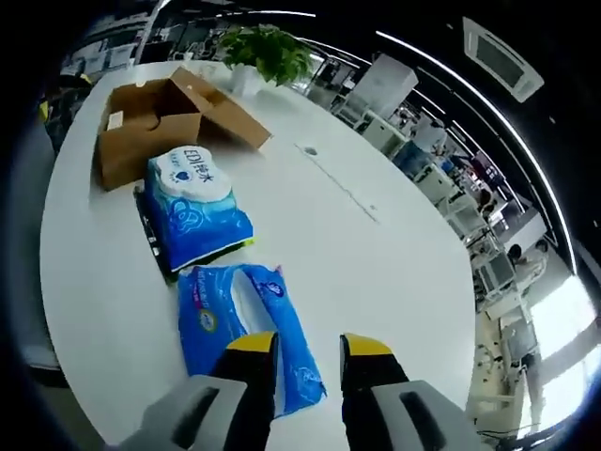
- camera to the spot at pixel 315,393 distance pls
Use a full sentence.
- Along the camera's viewing axis, the spot at pixel 315,393 is 11.7 centimetres out.
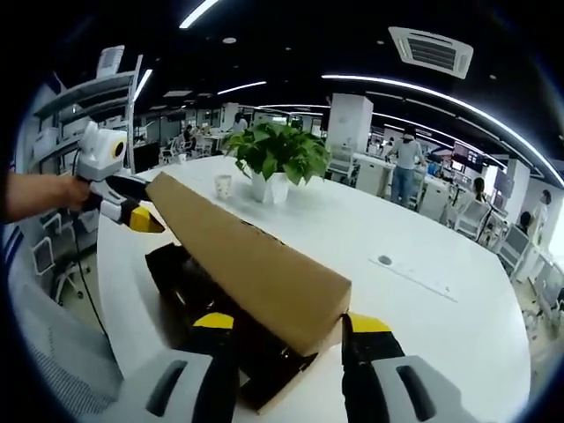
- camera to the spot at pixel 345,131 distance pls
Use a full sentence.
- Along the camera's viewing axis, the spot at pixel 345,131 is 478.2 centimetres out.
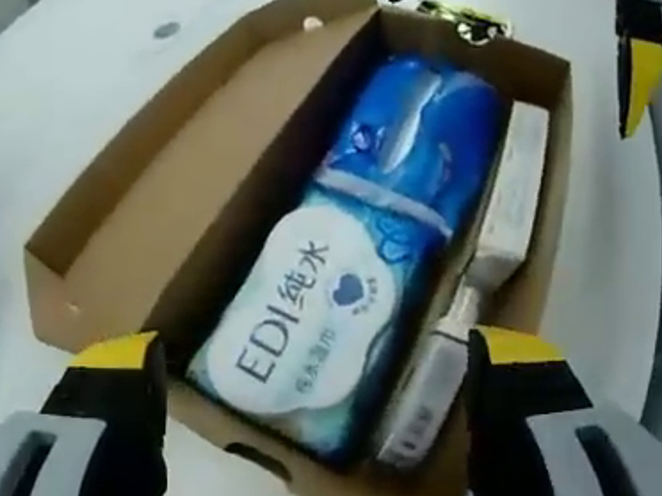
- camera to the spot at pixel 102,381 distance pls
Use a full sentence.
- Along the camera's viewing axis, the spot at pixel 102,381 is 7.9 centimetres out.
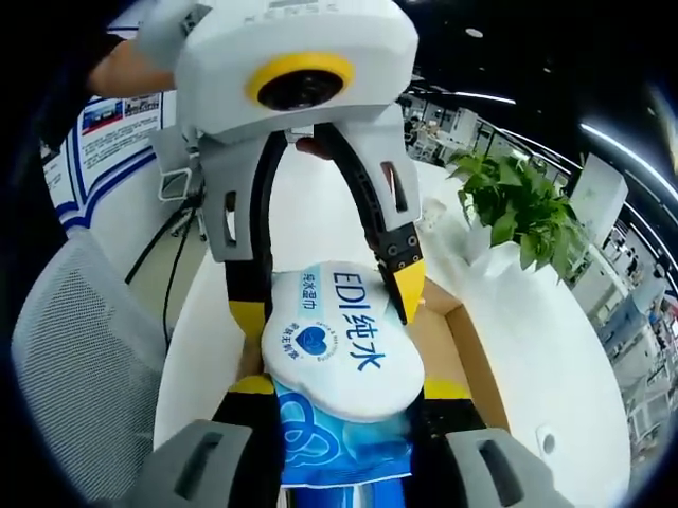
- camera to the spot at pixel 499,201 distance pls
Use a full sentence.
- Along the camera's viewing axis, the spot at pixel 499,201 is 37.4 centimetres out.
